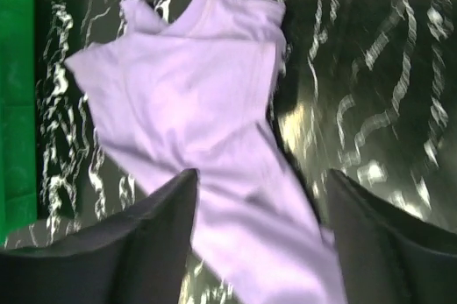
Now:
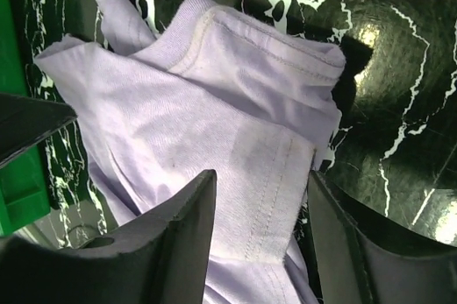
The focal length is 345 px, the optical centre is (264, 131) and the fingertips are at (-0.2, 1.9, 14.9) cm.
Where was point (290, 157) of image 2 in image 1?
[265, 53]
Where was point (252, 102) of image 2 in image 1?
[239, 34]
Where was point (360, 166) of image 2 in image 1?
[299, 67]
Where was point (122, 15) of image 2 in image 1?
[148, 15]
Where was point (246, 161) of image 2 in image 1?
[239, 63]
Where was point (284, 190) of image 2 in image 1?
[262, 74]
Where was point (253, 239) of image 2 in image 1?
[247, 100]
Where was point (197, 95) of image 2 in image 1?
[206, 41]
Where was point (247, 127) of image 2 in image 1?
[239, 46]
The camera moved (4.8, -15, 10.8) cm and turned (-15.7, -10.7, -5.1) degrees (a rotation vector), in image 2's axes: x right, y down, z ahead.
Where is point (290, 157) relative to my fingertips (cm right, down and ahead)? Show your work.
Same point in image 1: (265, 53)
Lens distortion: small
Without the rotation = (265, 53) rotated by (15.7, 10.7, 5.1) degrees = (347, -55)
Shift in y = -55 - 157 = -212 px
Pixels from centre = -55 - 131 = -186 px
Depth = (focal length × move down - pixels from centre × move ahead) / shift = (345 × (-15) - (-186) × 10.8) / (-212) = (-5175 - (-2008.8)) / (-212) = -3166.2 / (-212) = 14.9 cm
Right of the camera = (x - centre x) × depth / focal length = (290 - 264) × 14.9 / 345 = 1.1 cm
Down from the camera = (y - centre y) × depth / focal length = (157 - 131) × 14.9 / 345 = 1.1 cm
From the fingertips = (right, down, depth) - fingertips = (1.1, 1.1, 14.9) - (-0.2, 1.9, 14.9) = (1.3, -0.8, 0.0) cm
If I closed now, would that point be between the fingertips? maybe
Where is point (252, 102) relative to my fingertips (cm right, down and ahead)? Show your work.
Same point in image 1: (239, 34)
Lens distortion: small
Without the rotation = (239, 34) rotated by (15.7, 10.7, 5.1) degrees = (320, -80)
Shift in y = -80 - 102 = -182 px
Pixels from centre = -80 - 131 = -211 px
Depth = (focal length × move down - pixels from centre × move ahead) / shift = (345 × (-15) - (-211) × 10.8) / (-182) = (-5175 - (-2278.8)) / (-182) = -2896.2 / (-182) = 15.9 cm
Right of the camera = (x - centre x) × depth / focal length = (252 - 264) × 15.9 / 345 = -0.6 cm
Down from the camera = (y - centre y) × depth / focal length = (102 - 131) × 15.9 / 345 = -1.3 cm
From the fingertips = (right, down, depth) - fingertips = (-0.6, -1.3, 15.9) - (-0.2, 1.9, 14.9) = (-0.4, -3.2, 1.0) cm
If I closed now, would that point be between the fingertips? no
